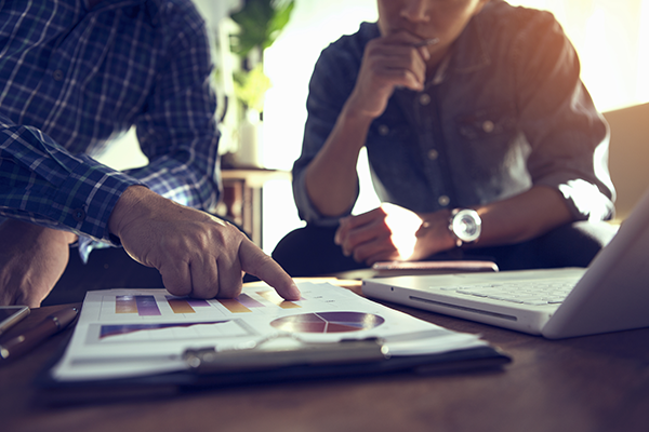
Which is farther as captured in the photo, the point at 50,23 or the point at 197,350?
the point at 50,23

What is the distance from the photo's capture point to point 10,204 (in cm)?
45

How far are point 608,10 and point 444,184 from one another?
1.34 m

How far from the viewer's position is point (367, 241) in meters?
0.84

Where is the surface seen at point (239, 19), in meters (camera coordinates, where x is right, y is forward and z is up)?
(-0.51, 2.56, 1.18)

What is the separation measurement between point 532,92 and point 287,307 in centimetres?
97

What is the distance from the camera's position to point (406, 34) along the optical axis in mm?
967

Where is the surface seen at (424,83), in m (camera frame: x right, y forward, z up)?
(0.27, 1.16, 0.36)

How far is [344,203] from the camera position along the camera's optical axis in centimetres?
110

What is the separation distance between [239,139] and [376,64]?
4.50ft

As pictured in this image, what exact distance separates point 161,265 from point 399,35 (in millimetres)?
805

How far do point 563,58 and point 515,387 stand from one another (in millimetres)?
1046

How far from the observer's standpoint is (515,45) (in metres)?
1.08

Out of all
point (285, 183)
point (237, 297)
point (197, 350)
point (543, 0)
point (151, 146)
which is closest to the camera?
point (197, 350)

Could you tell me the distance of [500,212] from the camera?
34.1 inches

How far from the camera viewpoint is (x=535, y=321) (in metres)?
0.31

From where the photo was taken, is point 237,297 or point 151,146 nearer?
point 237,297

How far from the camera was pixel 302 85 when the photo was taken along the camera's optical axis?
2.86 metres

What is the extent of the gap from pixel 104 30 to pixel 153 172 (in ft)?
1.20

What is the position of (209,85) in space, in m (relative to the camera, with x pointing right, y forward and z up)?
(-0.28, 1.02, 0.31)

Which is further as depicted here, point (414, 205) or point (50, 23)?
point (414, 205)

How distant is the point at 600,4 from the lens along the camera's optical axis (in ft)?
5.97

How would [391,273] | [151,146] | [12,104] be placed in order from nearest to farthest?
[391,273], [12,104], [151,146]
